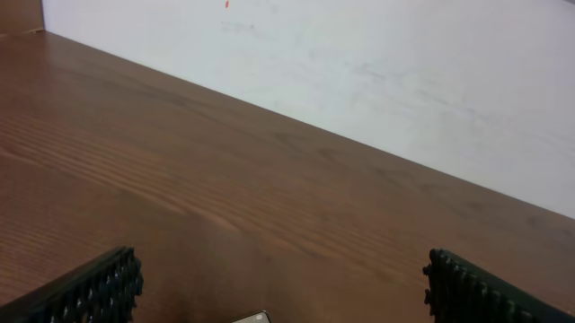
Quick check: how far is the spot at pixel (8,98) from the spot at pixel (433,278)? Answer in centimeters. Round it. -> roughly 51 centimeters
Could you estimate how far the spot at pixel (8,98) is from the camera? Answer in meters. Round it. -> It's about 0.37 meters away.
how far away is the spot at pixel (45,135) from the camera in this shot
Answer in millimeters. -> 338 millimeters.
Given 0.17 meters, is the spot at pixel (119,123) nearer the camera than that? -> No.
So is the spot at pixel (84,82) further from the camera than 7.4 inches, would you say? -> Yes.
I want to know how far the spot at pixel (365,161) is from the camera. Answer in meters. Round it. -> It's roughly 0.56 meters from the lens.
